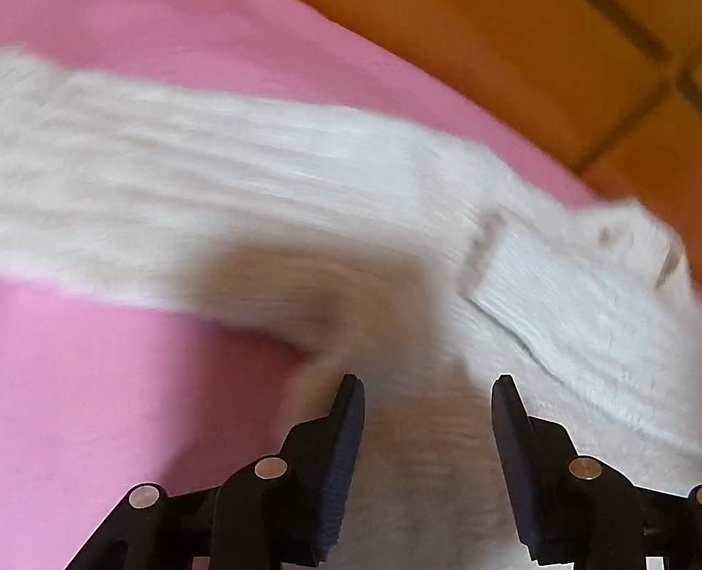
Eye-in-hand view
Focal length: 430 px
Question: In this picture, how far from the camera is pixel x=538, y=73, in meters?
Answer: Around 0.327m.

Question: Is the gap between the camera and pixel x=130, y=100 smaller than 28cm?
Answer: Yes

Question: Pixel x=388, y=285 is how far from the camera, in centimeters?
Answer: Estimated at 16.9cm.

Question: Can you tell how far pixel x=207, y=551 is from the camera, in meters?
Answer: It's roughly 0.070m from the lens.

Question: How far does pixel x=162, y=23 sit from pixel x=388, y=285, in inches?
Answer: About 8.4in.

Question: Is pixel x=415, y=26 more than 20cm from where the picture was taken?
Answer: Yes

